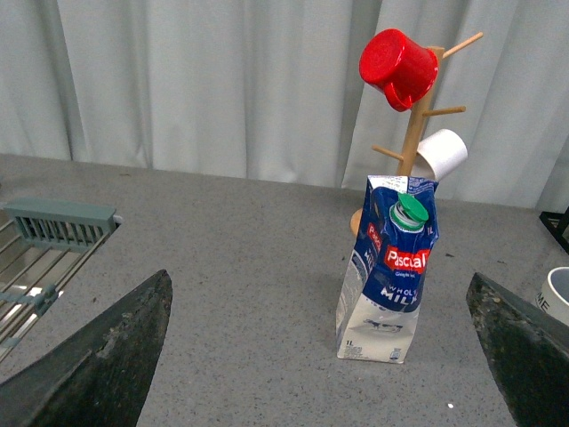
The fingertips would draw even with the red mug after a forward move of 13.9 inches.
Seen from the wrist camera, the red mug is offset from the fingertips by 4.8 inches right.
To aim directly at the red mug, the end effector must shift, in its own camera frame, up.
